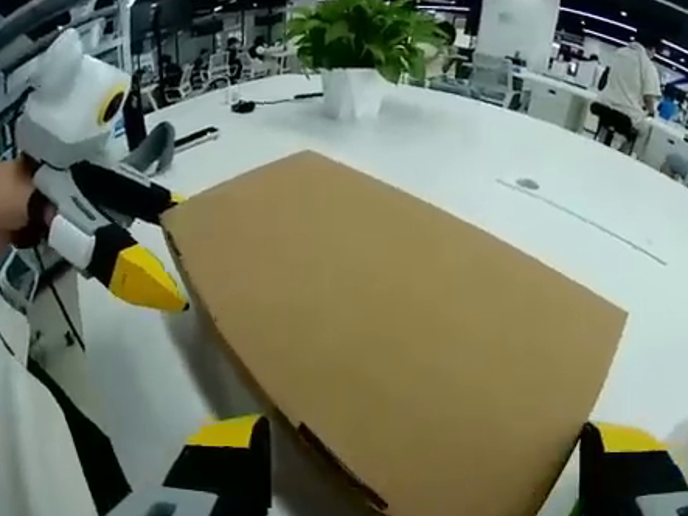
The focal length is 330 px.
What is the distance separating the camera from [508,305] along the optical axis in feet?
0.427

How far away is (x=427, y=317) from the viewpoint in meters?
0.131

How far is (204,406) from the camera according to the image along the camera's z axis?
207 mm

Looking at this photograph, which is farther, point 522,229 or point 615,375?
point 522,229

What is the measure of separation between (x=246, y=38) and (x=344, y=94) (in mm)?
5798

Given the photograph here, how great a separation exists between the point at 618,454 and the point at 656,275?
0.377 meters

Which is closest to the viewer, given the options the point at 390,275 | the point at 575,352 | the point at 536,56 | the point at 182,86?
the point at 575,352

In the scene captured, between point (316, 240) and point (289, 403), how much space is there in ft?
0.312

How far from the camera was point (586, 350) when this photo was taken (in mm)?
105

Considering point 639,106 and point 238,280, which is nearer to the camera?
point 238,280

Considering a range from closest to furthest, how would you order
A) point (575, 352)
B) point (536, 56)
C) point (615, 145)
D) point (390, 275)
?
point (575, 352) → point (390, 275) → point (615, 145) → point (536, 56)

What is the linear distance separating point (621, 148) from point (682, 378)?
2636 millimetres

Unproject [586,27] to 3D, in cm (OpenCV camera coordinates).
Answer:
(351.1, -386.6, 314.8)

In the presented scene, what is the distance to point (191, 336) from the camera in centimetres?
25.9

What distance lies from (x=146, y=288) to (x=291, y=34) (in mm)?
702

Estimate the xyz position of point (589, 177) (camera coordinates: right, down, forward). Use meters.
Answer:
(0.467, -0.169, 0.494)

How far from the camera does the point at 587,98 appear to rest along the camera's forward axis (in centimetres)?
203.3

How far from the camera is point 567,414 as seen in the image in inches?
3.46

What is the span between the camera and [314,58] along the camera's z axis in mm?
636

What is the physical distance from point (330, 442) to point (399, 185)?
39.3 centimetres

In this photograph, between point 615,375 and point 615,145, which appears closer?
point 615,375

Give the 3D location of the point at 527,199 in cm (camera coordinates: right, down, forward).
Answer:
(25.7, -8.8, 41.0)

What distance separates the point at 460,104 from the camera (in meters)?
0.902
